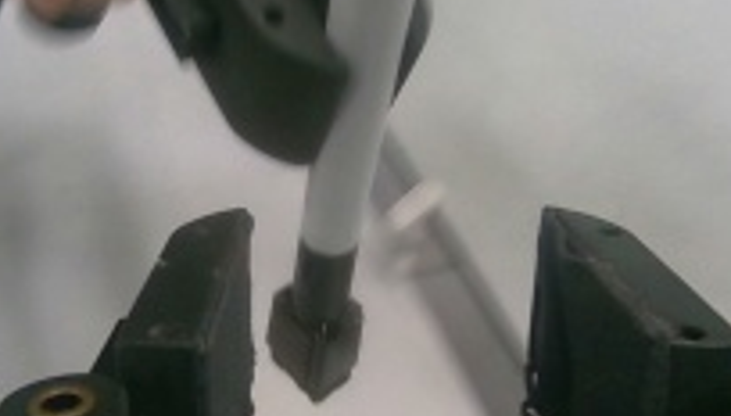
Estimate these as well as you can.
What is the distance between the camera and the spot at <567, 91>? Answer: about 26.1 centimetres
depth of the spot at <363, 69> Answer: about 9.9 centimetres
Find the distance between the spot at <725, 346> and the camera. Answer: about 7.3 centimetres
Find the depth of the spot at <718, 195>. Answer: about 21.3 centimetres
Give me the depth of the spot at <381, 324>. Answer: about 28.0 centimetres
